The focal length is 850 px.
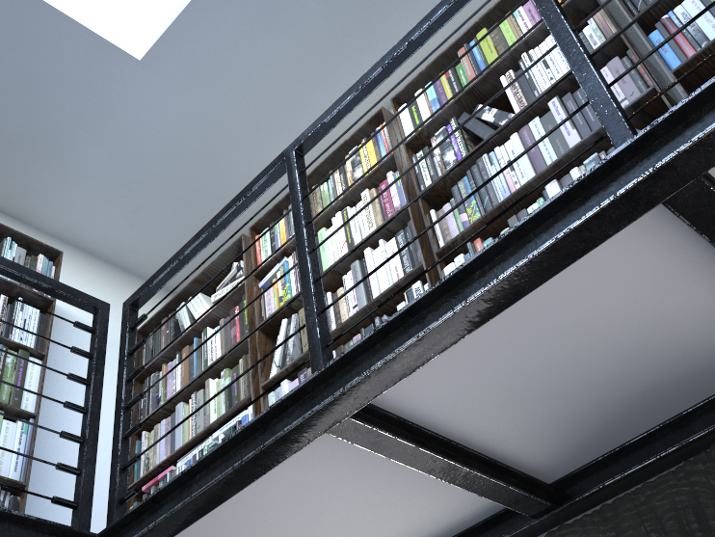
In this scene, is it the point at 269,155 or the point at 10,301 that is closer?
the point at 10,301

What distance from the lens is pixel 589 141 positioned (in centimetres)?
256

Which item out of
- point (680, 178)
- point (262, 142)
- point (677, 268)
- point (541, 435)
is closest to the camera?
point (680, 178)

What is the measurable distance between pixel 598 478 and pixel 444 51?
1.69 m

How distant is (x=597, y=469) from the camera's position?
2.37m

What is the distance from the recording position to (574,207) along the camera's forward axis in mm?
1607

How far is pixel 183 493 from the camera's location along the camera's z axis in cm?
217

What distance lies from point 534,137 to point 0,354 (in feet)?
7.01

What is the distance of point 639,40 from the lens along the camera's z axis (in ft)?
9.42

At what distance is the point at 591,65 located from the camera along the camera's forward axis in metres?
1.71

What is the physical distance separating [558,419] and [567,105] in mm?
1045

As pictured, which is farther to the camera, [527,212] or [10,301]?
[10,301]

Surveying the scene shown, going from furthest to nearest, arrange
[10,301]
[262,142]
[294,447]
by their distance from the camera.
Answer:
[262,142]
[10,301]
[294,447]

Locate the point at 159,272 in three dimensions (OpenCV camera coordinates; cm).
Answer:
(-65, 1, 279)

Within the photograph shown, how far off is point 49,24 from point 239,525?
217 centimetres

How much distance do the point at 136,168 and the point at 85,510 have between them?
1982 mm

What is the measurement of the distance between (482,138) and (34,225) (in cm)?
236

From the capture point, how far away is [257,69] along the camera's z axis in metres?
3.66

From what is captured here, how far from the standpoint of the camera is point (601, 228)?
1.56 m

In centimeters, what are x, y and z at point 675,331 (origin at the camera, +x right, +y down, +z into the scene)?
(71, 14, 197)

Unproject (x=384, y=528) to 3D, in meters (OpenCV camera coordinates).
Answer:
(0.08, 0.74, 2.50)

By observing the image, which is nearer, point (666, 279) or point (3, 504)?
point (666, 279)

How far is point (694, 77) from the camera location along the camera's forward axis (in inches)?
95.9
